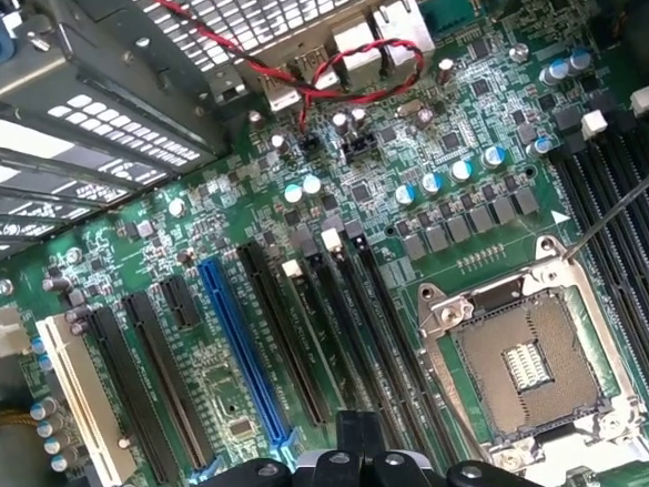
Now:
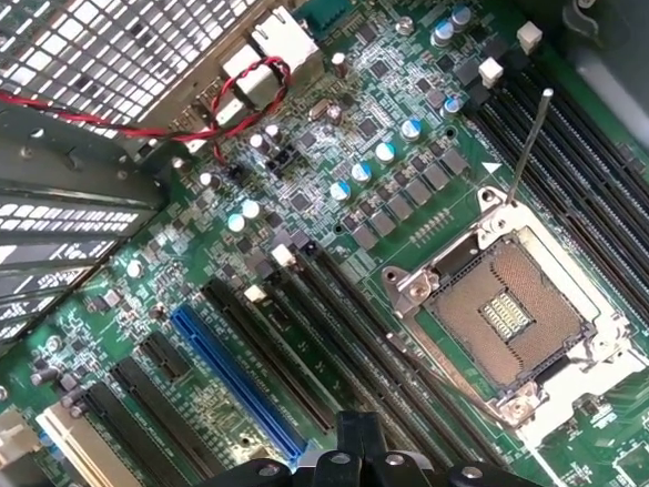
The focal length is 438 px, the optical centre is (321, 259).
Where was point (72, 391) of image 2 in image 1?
[78, 307]
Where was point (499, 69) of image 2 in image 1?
[603, 124]
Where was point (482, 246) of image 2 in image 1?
[525, 292]
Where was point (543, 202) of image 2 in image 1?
[598, 267]
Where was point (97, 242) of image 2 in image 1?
[148, 169]
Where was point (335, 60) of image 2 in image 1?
[443, 65]
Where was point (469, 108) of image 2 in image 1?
[560, 153]
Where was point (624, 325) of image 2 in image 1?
[639, 412]
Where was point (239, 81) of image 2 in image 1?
[346, 56]
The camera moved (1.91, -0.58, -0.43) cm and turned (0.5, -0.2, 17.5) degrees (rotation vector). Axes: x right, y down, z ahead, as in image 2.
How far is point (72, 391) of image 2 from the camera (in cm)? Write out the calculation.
Same point in image 1: (78, 307)
Lens distortion: small
Without the rotation = (78, 307) rotated by (-0.5, 0.2, -17.5) degrees = (106, 381)
Shift in x = 106 - 72 = 34 px
Pixels from centre = 106 - 321 = -215 px
Depth = (focal length * move right - pixels from centre * move ahead) / shift = (438 * 1.91 - (-215) * (-0.43)) / 34 = (836.58 - 92.45) / 34 = 744.13 / 34 = 21.9 cm
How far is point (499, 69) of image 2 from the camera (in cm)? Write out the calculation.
Same point in image 1: (603, 124)
Lens distortion: small
Without the rotation = (603, 124) rotated by (-0.5, 0.2, -17.5) degrees = (551, 49)
Shift in x = 551 - 499 = 52 px
Pixels from centre = 551 - 321 = 230 px
Depth = (focal length * move right - pixels from centre * move ahead) / shift = (438 * 1.91 - 230 * (-0.43)) / 52 = (836.58 - (-98.9)) / 52 = 935.48 / 52 = 18.0 cm
